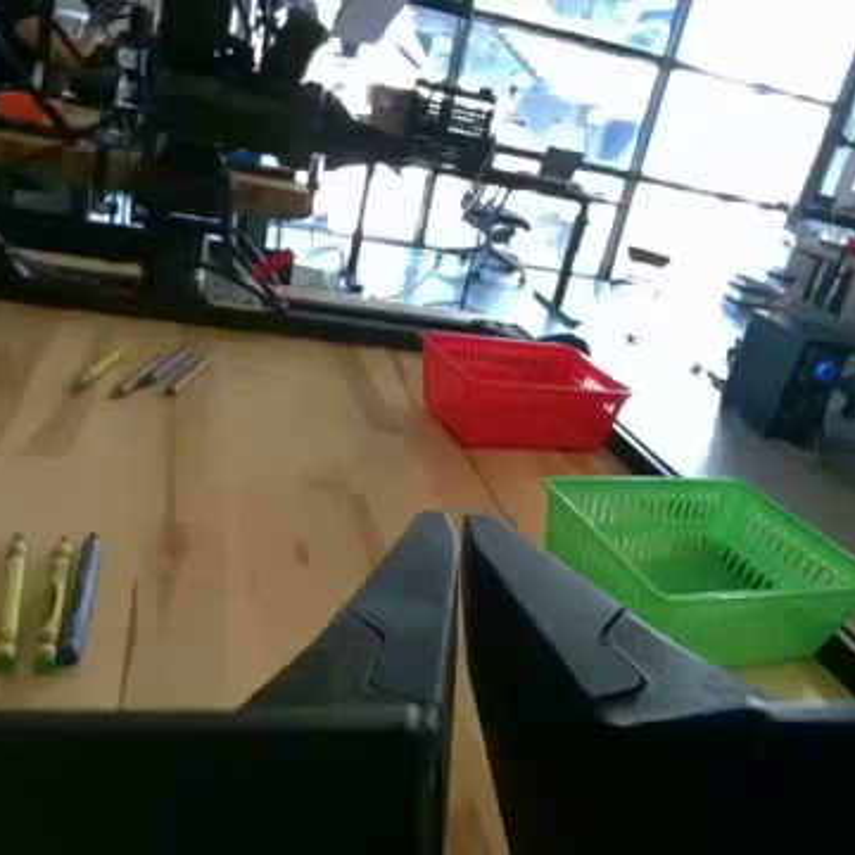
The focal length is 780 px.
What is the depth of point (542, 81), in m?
4.24
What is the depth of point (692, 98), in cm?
419.1
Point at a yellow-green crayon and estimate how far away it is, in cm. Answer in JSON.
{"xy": [5, 644], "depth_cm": 30.4}
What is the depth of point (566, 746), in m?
0.07
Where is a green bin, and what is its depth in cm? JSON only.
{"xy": [706, 559], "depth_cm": 48.2}
